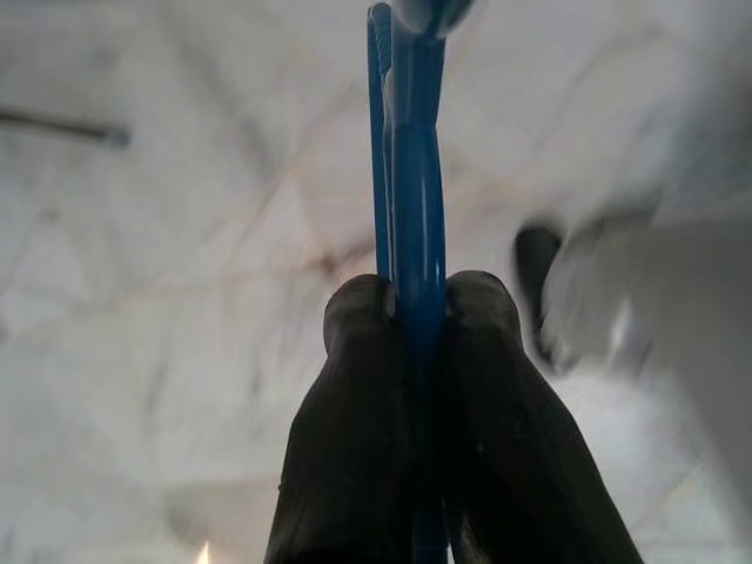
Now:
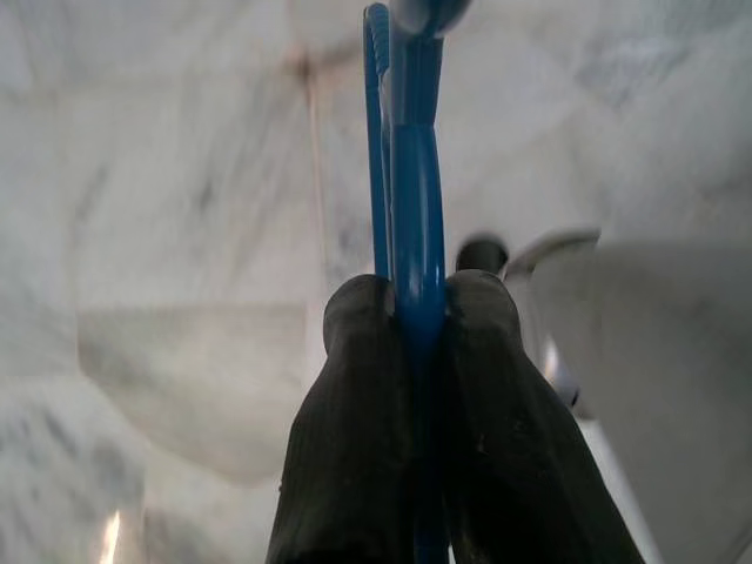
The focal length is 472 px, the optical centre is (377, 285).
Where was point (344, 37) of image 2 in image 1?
[362, 226]
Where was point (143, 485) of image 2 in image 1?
out of view
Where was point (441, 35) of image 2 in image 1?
on the gripper
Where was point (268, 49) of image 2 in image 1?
[292, 244]
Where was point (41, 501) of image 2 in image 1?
out of view
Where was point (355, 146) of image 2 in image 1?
hidden
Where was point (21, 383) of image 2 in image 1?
[125, 545]
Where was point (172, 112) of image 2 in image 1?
[214, 306]
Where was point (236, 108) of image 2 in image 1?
[271, 300]
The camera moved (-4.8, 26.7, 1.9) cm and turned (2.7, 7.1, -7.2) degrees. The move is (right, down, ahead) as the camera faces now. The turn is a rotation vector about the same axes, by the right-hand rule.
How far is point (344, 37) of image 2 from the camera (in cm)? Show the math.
In image 1: (362, 226)
Lens distortion: small
Without the rotation = (362, 226) rotated by (-2.7, -7.1, 7.2) degrees = (309, 243)
Shift in y = 243 − 37 = 206 px
Pixels from centre = 243 − 285 = -42 px
Depth = (focal length × move down − pixels from centre × move ahead) / shift = (472 × 26.7 − (-42) × 1.9) / 206 = (12602.4 − (-79.8)) / 206 = 12682.2 / 206 = 61.6 cm
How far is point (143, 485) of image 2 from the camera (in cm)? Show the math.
In image 1: out of view, so can't triangulate
Depth ≈ 68.9 cm
